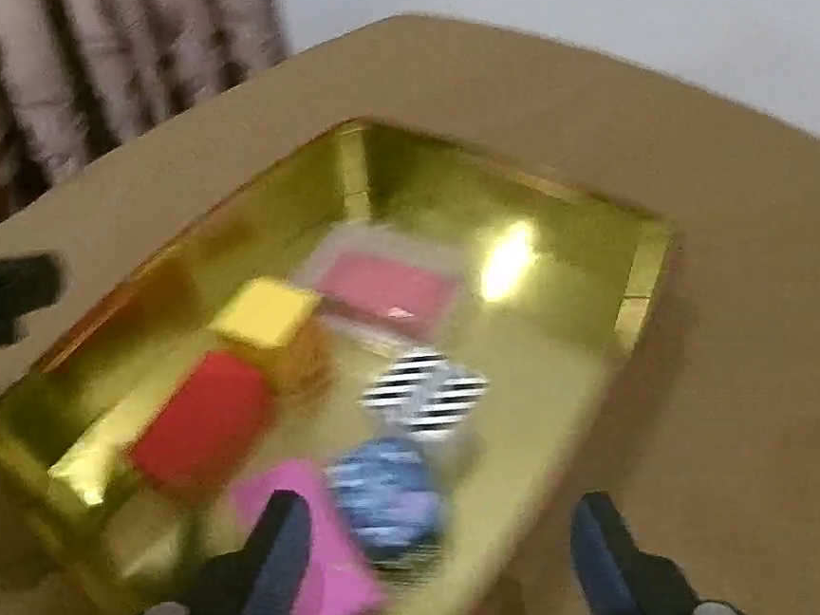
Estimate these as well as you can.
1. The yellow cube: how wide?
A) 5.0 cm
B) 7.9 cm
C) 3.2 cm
A) 5.0 cm
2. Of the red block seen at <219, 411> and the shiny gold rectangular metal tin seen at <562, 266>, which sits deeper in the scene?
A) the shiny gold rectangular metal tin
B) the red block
A) the shiny gold rectangular metal tin
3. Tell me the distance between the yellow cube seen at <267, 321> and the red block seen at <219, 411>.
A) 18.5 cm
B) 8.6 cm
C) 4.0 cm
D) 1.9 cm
C) 4.0 cm
